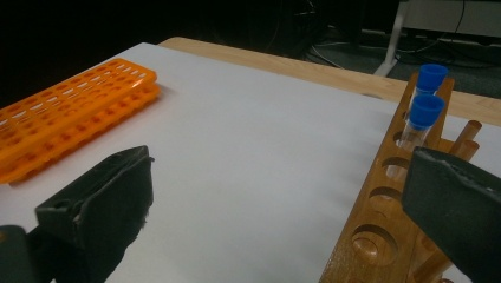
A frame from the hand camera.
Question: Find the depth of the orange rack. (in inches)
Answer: 13.1in

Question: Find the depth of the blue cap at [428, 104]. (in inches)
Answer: 6.0in

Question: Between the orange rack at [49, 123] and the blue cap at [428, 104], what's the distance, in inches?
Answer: 16.2in

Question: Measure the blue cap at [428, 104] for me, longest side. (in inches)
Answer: 0.8in

